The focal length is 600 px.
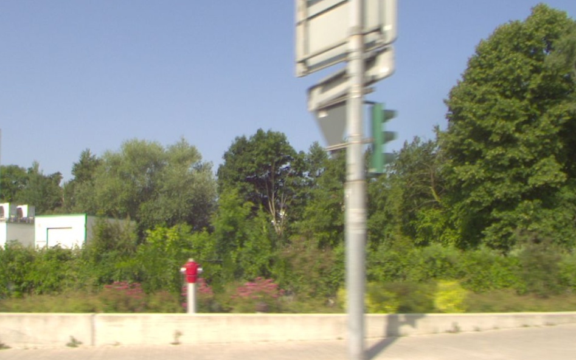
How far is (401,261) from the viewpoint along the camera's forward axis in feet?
79.9

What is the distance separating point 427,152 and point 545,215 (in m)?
11.5

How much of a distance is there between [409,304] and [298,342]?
2388 millimetres

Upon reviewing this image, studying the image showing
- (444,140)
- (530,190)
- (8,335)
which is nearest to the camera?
(8,335)

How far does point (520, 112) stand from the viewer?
41799mm

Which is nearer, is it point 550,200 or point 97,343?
point 97,343

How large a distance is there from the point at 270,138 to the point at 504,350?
50338mm

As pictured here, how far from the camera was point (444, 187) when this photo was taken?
171 feet

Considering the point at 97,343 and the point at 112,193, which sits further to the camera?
the point at 112,193

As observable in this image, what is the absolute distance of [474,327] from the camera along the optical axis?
31.7 ft

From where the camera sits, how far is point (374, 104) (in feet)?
25.5

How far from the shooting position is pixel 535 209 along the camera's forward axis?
135 ft

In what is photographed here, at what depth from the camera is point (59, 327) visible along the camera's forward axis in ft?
27.7

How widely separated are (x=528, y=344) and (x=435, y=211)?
1592 inches

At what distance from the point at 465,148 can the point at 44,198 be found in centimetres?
5404

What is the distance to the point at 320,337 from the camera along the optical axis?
9015 mm

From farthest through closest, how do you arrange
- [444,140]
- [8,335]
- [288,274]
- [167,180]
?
1. [167,180]
2. [444,140]
3. [288,274]
4. [8,335]

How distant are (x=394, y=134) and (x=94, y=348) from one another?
196 inches

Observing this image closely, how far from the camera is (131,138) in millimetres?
65556

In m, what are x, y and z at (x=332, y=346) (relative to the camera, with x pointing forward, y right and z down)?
(8.47, 0.62, 2.27)

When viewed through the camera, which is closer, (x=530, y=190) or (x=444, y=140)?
(x=530, y=190)

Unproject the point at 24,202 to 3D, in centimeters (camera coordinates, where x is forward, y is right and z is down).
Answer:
(7441, -3455, 256)

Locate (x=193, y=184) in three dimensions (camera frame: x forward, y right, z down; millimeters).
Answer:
(61834, -9908, 407)
